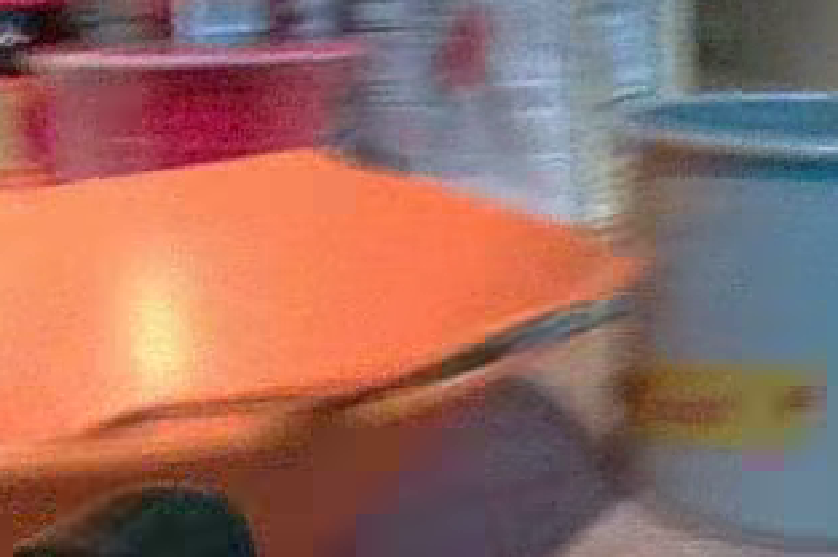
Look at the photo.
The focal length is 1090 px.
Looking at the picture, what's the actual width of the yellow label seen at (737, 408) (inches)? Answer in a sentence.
The real width of the yellow label seen at (737, 408) is roughly 0.7 inches.
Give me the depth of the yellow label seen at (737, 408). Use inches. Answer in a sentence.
The photo places the yellow label seen at (737, 408) at a depth of 8.2 inches.
